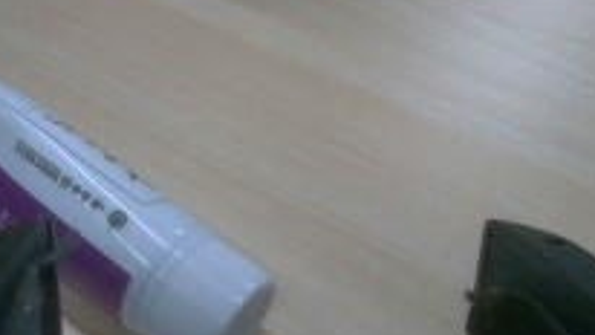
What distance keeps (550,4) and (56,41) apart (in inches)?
7.29

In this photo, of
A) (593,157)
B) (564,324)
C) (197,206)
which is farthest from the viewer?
(593,157)

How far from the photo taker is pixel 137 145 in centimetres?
19.2

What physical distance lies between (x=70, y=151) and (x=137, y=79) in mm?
71

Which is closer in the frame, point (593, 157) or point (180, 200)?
point (180, 200)

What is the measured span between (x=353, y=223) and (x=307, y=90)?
55mm

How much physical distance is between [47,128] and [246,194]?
6.0 cm

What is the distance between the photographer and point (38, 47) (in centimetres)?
21.9

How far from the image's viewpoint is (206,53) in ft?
0.73

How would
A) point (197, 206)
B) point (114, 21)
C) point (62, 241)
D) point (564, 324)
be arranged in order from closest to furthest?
point (564, 324)
point (62, 241)
point (197, 206)
point (114, 21)

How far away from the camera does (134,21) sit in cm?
23.3

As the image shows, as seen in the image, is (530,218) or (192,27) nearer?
(530,218)

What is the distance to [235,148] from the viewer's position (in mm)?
195

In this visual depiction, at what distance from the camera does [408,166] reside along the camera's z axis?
0.20 m

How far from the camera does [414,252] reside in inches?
6.92

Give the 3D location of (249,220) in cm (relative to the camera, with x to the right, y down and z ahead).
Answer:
(-1.4, 1.5, 17.7)

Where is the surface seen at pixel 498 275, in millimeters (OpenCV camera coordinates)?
(29, 16, 97)

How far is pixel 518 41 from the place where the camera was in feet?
0.79

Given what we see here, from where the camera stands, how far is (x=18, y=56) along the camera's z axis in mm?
215

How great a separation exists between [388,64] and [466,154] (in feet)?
0.15

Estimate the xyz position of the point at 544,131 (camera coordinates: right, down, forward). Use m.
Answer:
(0.076, -0.011, 0.211)

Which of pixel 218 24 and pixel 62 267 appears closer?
pixel 62 267
